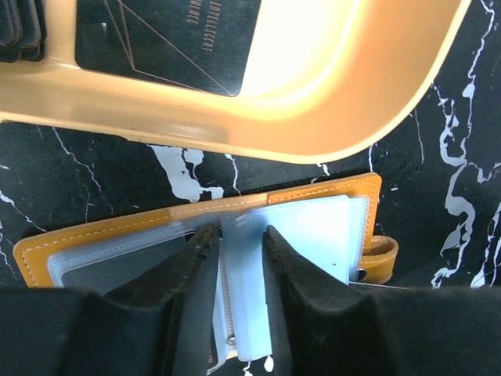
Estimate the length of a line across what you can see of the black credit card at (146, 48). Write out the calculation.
True size ≈ 5.5 cm
Edge pixels: (76, 48), (249, 48)
Apparent size = 249 - 76 = 173 px
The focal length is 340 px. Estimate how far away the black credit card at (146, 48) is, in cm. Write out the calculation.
Distance from the camera = focal length · true size / apparent size = 340 · 5.5 / 173 = 10.8 cm
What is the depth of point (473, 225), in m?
0.21
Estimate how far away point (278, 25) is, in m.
0.12
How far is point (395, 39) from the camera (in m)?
0.11
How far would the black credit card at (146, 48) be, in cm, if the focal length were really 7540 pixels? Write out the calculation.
Distance from the camera = focal length · true size / apparent size = 7540 · 5.5 / 173 = 239.7 cm
